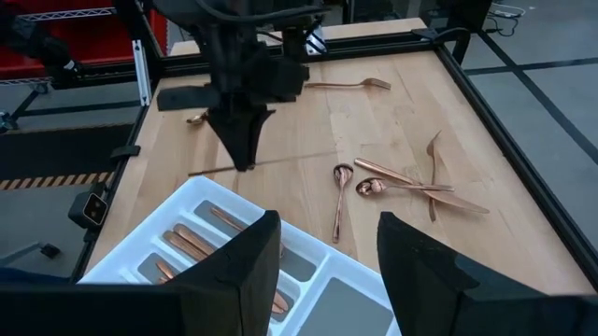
Of the spoon at (343, 169) and the tray at (333, 290), which do my fingertips lie closer to? Return JSON.

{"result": "tray"}

